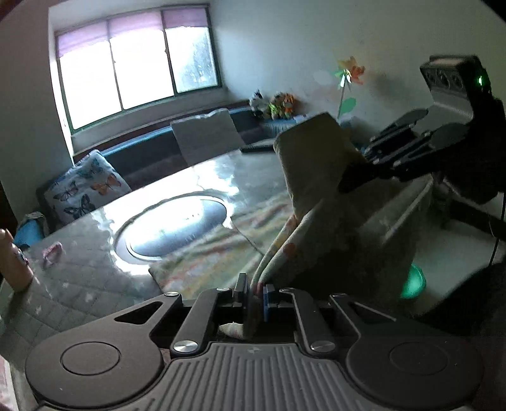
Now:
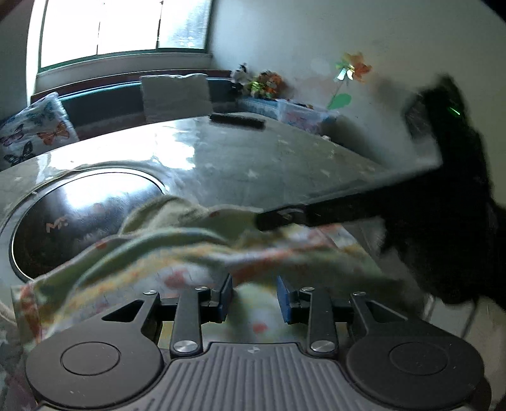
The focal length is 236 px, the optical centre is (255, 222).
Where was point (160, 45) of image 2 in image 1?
[178, 89]
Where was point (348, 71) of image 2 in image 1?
[347, 76]
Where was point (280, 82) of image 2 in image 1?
[294, 100]
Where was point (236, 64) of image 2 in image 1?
[250, 93]
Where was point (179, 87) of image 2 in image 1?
[206, 125]
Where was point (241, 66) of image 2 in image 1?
[256, 94]
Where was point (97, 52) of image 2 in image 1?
[122, 108]
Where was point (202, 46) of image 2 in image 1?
[216, 82]
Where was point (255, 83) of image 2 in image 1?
[272, 106]
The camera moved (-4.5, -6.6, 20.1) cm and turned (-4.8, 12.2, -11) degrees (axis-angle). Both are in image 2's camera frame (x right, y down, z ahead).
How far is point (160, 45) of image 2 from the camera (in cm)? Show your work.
In image 1: (178, 89)
Lens distortion: too large to triangulate
Depth ≈ 194.7 cm
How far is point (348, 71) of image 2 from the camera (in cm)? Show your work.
In image 1: (347, 76)
Lens distortion: too large to triangulate
Depth ≈ 124.1 cm
